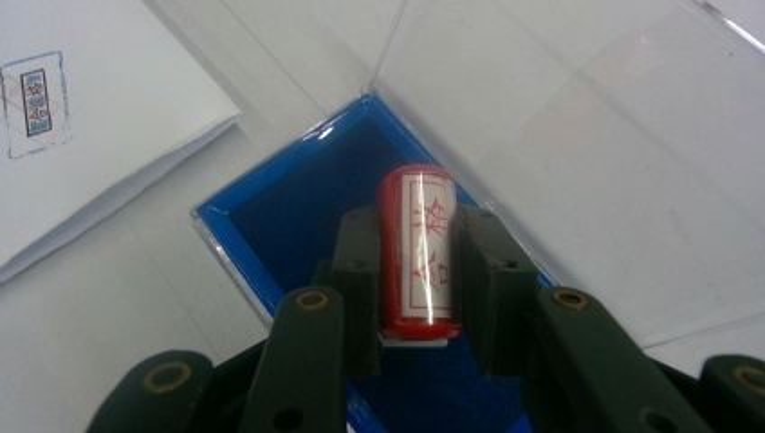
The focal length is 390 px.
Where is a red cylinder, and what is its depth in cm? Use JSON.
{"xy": [417, 195], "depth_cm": 9.4}
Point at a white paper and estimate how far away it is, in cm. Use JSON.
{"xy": [116, 105], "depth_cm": 15.4}
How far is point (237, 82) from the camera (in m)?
0.18
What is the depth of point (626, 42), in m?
0.20
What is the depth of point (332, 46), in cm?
18.7
